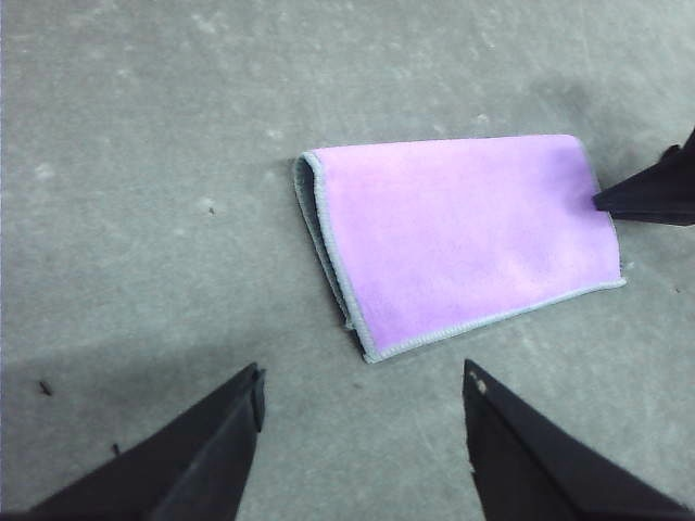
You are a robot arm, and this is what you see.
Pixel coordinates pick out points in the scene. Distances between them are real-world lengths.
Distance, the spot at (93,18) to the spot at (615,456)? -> 41.2 centimeters
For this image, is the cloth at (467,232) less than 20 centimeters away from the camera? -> no
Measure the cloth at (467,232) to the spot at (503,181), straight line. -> 5.8 centimeters
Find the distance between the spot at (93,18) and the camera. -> 29.7 centimeters
